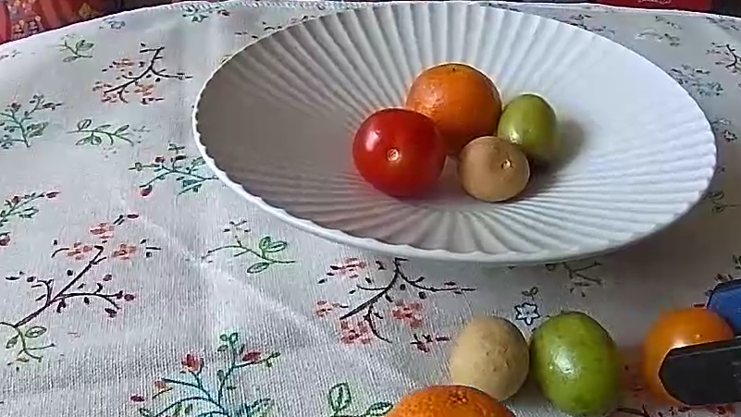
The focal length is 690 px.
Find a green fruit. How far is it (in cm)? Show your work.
Position in the image: (574, 363)
Endpoints: (575, 311), (575, 416)
Size in pixels = 416 - 311 = 105 px
Actual size ≈ 3.2 cm
Depth = focal length * actual size / size in pixels = 690 * 3.2 / 105 = 21.0 cm
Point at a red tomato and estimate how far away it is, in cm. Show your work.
Position in the image: (398, 153)
Endpoints: (356, 130), (442, 173)
Size in pixels = sqrt((442 - 356)^2 + (173 - 130)^2) = 96 px
Actual size ≈ 3.7 cm
Depth = focal length * actual size / size in pixels = 690 * 3.7 / 96 = 26.6 cm
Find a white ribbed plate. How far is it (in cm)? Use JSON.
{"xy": [303, 91], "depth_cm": 29.8}
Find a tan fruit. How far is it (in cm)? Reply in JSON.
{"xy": [488, 356], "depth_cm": 20.1}
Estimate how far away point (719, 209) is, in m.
0.295
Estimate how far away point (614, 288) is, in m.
0.253
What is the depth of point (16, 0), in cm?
94.1
